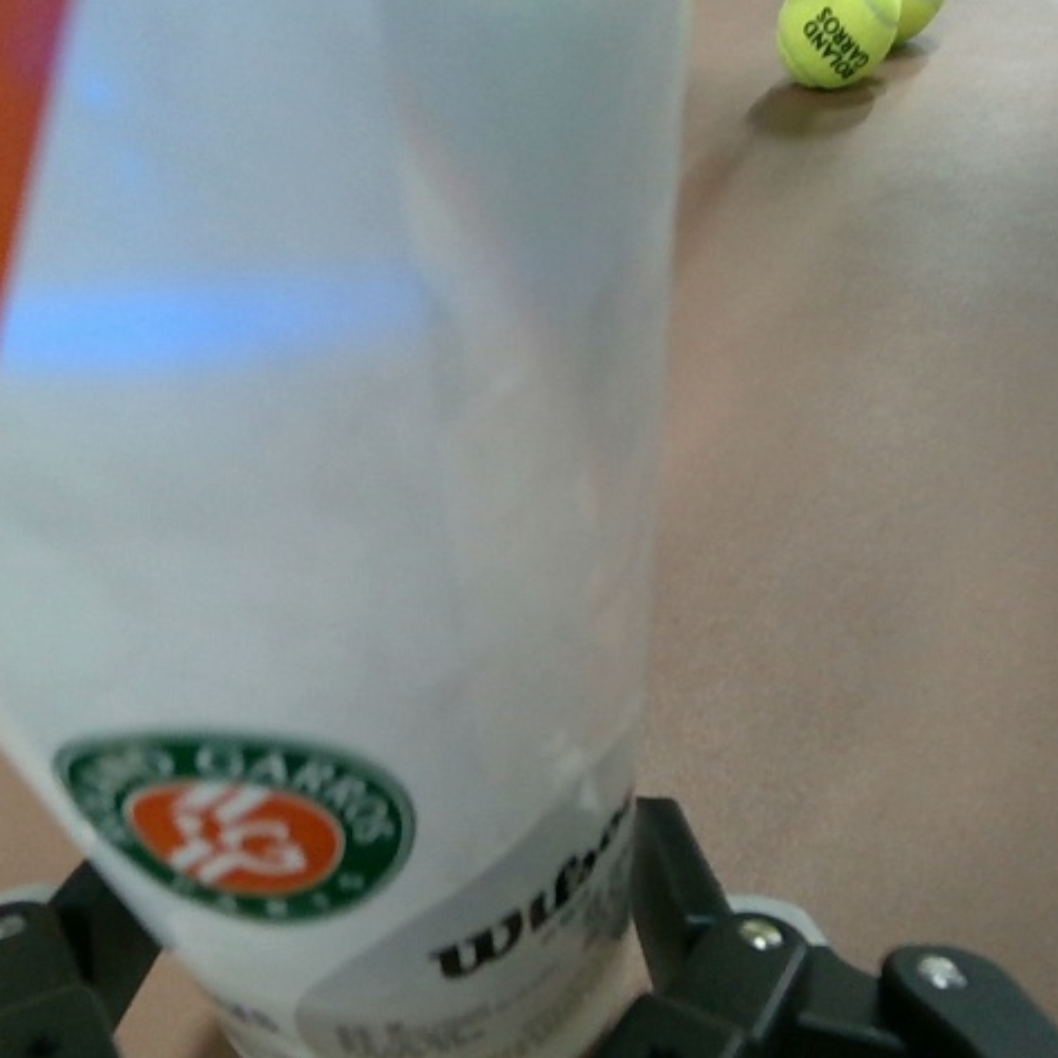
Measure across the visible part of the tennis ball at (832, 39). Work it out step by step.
Physical size ≈ 6.8 cm
Endpoints: (777, 39), (893, 39)
Size in pixels = 893 - 777 = 116 px
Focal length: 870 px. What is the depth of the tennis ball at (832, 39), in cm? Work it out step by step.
Distance = focal length · physical size / size in pixels = 870 · 6.8 / 116 = 51.0 cm
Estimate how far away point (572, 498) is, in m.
0.075
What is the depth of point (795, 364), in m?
0.320
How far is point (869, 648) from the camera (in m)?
0.221
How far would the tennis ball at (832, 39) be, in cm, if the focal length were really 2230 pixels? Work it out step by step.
Distance = focal length · physical size / size in pixels = 2230 · 6.8 / 116 = 130.7 cm
